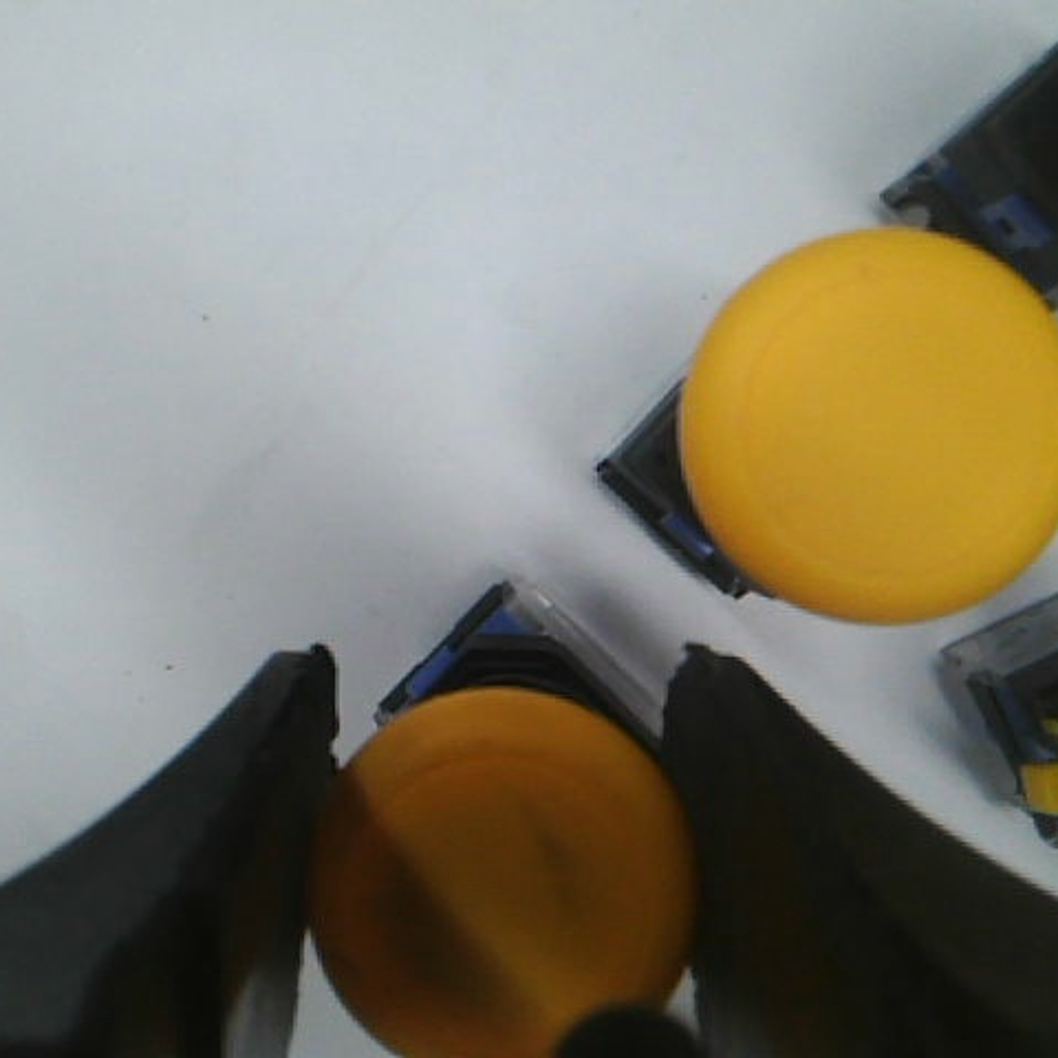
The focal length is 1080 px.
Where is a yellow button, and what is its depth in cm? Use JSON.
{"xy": [882, 408], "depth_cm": 10.2}
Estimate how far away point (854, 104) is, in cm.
17.9
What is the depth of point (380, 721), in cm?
17.6
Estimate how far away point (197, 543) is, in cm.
17.8
